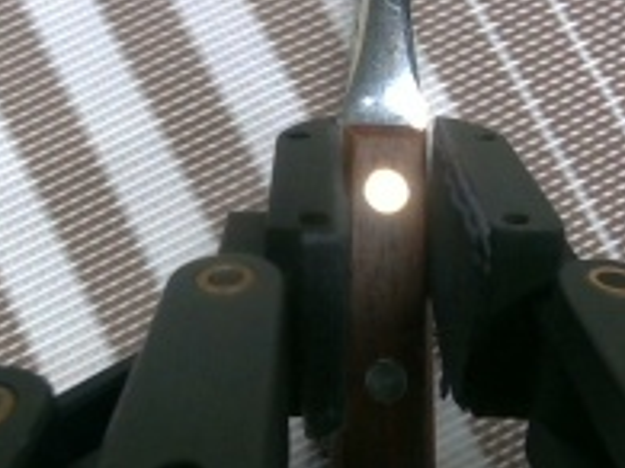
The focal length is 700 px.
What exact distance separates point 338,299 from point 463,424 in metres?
0.036

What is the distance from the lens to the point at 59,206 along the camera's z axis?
110mm

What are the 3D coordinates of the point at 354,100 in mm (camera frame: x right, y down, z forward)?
(6, -19, 102)

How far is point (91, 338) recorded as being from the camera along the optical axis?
107mm

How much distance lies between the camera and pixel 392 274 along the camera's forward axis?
0.096m

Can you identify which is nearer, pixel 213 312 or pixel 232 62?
pixel 213 312

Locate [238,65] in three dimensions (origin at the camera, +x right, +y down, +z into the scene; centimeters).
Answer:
(-1.2, -2.7, 11.4)

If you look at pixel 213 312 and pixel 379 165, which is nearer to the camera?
pixel 213 312

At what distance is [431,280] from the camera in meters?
0.097

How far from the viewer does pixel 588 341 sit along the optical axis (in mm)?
69

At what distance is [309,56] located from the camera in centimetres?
11.4

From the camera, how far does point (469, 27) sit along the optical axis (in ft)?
0.379

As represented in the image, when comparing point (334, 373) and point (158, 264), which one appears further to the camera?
point (158, 264)

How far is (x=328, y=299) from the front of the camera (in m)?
0.082

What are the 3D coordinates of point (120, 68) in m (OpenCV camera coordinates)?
(-0.031, -0.027, 0.114)

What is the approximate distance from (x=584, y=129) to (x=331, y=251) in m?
0.057

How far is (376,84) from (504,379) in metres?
0.045

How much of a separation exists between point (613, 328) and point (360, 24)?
6.0cm

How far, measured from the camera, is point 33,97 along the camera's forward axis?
11.3cm

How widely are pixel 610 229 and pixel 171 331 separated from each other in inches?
2.96

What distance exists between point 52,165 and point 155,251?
0.84 inches
